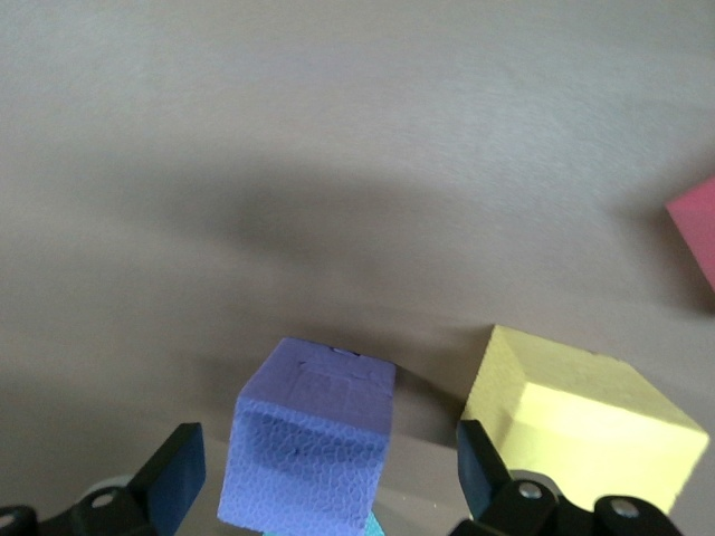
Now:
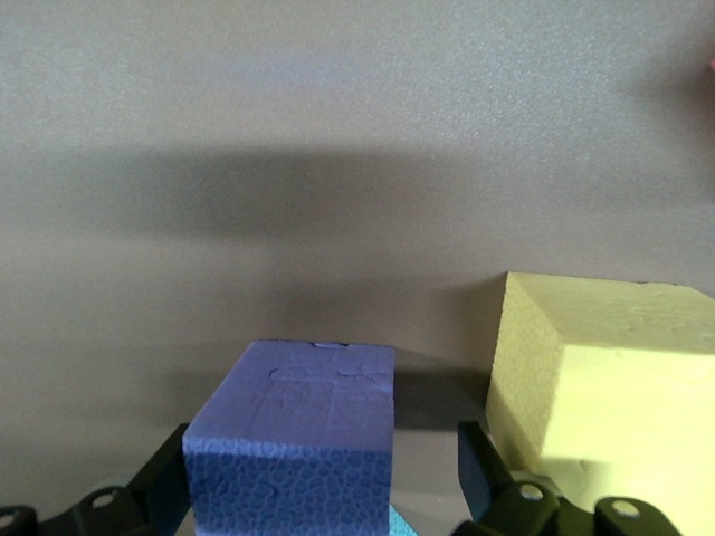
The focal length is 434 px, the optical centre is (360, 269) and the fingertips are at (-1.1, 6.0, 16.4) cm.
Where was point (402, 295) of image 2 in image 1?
[405, 325]
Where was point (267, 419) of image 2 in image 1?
[299, 396]
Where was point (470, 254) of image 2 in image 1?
[469, 304]
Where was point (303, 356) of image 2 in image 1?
[325, 356]
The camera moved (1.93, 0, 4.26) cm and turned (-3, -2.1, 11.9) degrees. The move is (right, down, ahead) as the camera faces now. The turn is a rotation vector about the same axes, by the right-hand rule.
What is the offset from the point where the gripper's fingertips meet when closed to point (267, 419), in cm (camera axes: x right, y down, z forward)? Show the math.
In image 1: (299, 396)
Lens distortion: small
With the camera's turn undone = (299, 396) rotated by (3, 2.1, -11.9) degrees = (340, 379)
Shift in x = 340 - 267 = 73 px
Pixels from centre = 340 - 360 = -20 px
Depth = (focal length * move right - pixels from centre * move ahead) / shift = (434 * 1.93 - (-20) * 4.26) / 73 = (837.62 - (-85.2)) / 73 = 922.82 / 73 = 12.6 cm
Right of the camera = (x - centre x) * depth / focal length = (267 - 360) * 12.6 / 434 = -2.7 cm
Down from the camera = (y - centre y) * depth / focal length = (419 - 269) * 12.6 / 434 = 4.4 cm
Offset = (right, down, depth) - fingertips = (-2.7, 4.4, 12.6) - (-1.1, 6.0, 16.4) = (-1.6, -1.6, -3.8) cm
Is that point where the fingertips would close? no
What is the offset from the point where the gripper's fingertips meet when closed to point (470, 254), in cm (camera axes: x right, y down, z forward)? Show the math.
In image 1: (469, 304)
Lens distortion: small
With the camera's turn undone = (469, 304) rotated by (3, 2.1, -11.9) degrees = (488, 257)
Shift in x = 488 - 470 = 18 px
Pixels from centre = 488 - 360 = 128 px
Depth = (focal length * move right - pixels from centre * move ahead) / shift = (434 * 1.93 - 128 * 4.26) / 18 = (837.62 - 545.28) / 18 = 292.34 / 18 = 16.2 cm
Right of the camera = (x - centre x) * depth / focal length = (470 - 360) * 16.2 / 434 = 4.1 cm
Down from the camera = (y - centre y) * depth / focal length = (254 - 269) * 16.2 / 434 = -0.6 cm
Offset = (right, down, depth) - fingertips = (4.1, -0.6, 16.2) - (-1.1, 6.0, 16.4) = (5.2, -6.6, -0.2) cm
Is that point where the fingertips would close? no
